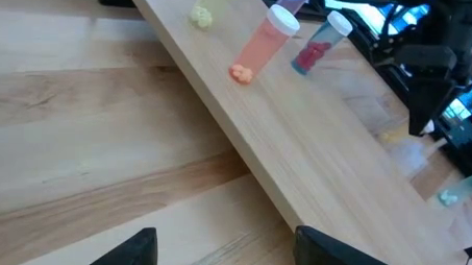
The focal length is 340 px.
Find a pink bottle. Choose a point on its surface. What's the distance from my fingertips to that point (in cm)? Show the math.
Where the fingertips would meet: pixel (226, 242), depth: about 11.0 cm
Pink bottle: pixel (280, 25), depth: about 25.0 cm
Forward = object depth - fingertip depth = 25.0 - 11.0 = 14.0 cm
Right of the fingertips: about 5.4 cm
Down from the fingertips: about -13.7 cm
Total distance = sqrt(forward^2 + right^2 + down^2) = sqrt(14.0^2 + 5.4^2 + (-13.7)^2) = 20.3 cm
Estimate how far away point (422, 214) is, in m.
0.334
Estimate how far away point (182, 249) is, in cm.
23.3
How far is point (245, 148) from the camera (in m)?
0.254
